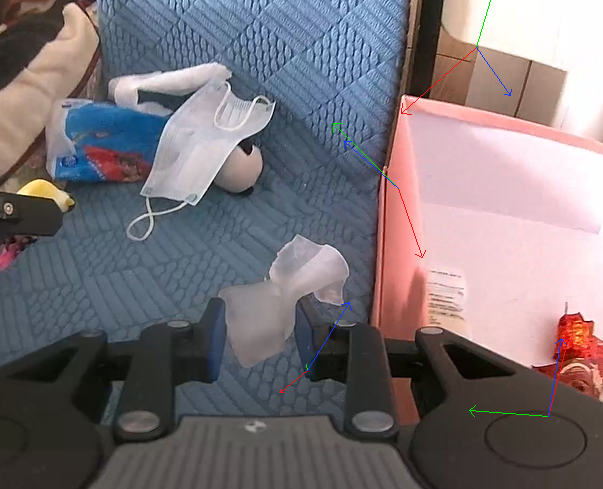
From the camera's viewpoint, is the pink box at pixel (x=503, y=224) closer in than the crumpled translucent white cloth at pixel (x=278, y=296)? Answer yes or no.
No
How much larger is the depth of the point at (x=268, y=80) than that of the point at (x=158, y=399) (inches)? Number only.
13.6
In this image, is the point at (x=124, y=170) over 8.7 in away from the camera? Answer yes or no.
Yes
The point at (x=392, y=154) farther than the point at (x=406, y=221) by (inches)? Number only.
5.1
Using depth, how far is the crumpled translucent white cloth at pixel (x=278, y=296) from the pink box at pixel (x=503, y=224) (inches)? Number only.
13.9
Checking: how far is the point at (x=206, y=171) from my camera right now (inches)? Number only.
14.0
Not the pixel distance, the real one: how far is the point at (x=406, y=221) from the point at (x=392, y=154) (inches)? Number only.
6.0
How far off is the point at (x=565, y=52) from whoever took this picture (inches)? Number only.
11.9
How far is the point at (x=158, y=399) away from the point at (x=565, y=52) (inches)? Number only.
17.3
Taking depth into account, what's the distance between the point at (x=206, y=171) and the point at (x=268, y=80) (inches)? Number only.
5.3
